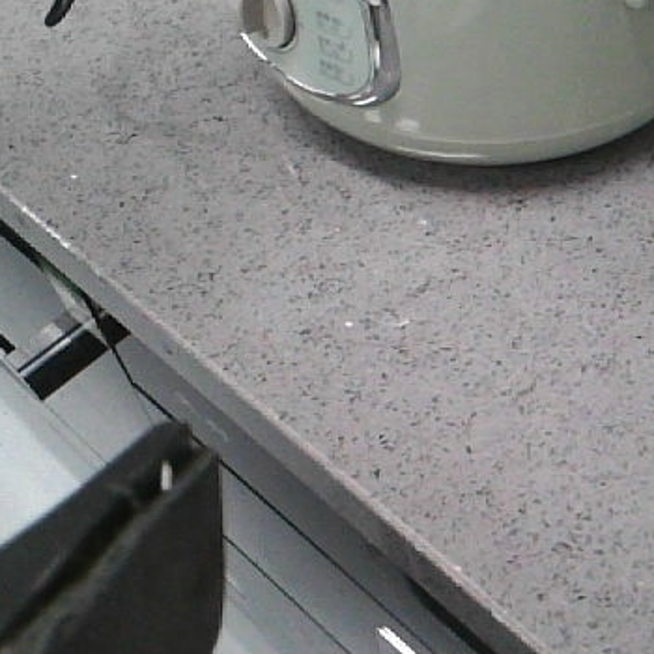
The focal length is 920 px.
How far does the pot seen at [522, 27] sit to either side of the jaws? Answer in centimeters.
2.1 cm to the right.
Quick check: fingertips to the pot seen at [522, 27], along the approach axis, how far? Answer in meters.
0.260 m.
